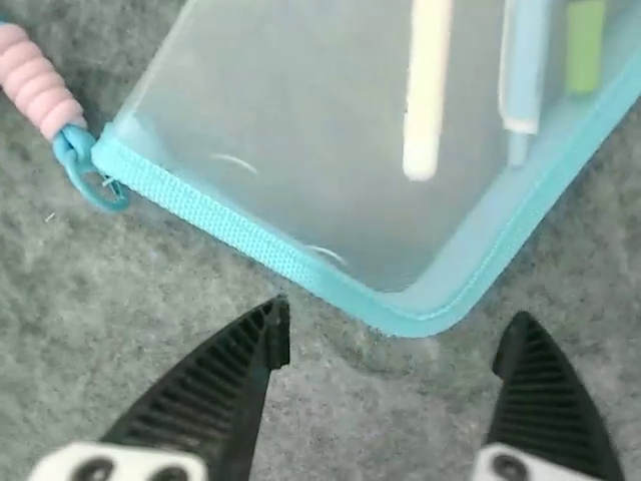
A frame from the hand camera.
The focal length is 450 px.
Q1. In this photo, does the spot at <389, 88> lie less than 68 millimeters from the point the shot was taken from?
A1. nope

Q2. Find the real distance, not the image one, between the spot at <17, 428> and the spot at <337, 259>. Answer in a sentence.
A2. They're about 143 millimeters apart.

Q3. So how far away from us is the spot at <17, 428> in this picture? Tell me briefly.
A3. Approximately 176 millimeters.

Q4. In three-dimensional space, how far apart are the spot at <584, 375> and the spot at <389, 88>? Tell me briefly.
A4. Roughly 136 millimeters.

